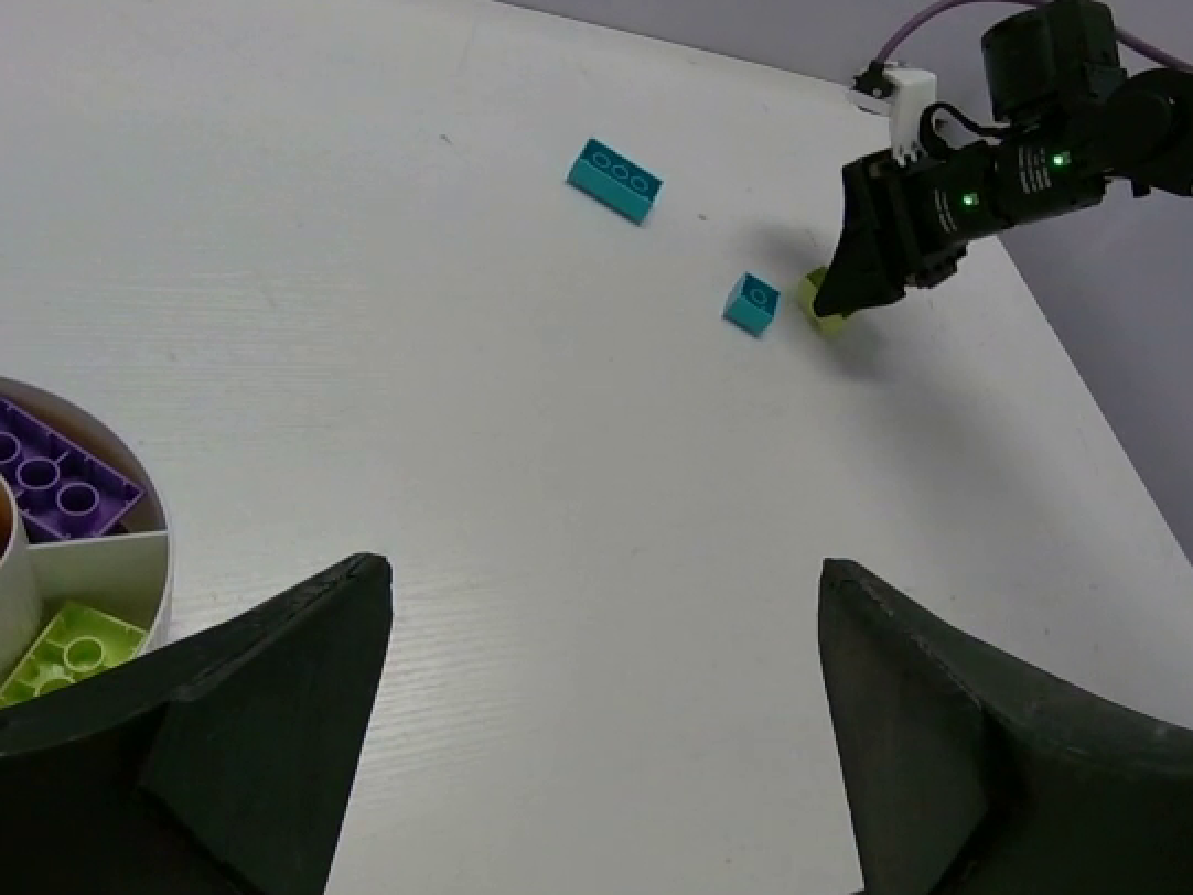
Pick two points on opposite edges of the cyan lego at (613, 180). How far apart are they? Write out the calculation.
True size ~ 6.3 cm
Endpoints: (578, 158), (652, 204)
Size in the image = sqrt((652 - 578)**2 + (204 - 158)**2) = 87 px
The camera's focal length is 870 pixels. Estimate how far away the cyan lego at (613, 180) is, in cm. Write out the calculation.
Distance = focal length * true size / size in the image = 870 * 6.3 / 87 = 63.0 cm
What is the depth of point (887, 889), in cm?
10.8
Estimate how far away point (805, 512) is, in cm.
58.1
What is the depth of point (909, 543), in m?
0.611
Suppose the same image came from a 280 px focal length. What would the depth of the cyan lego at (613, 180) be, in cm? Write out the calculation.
Distance = focal length * true size / size in the image = 280 * 6.3 / 87 = 20.3 cm
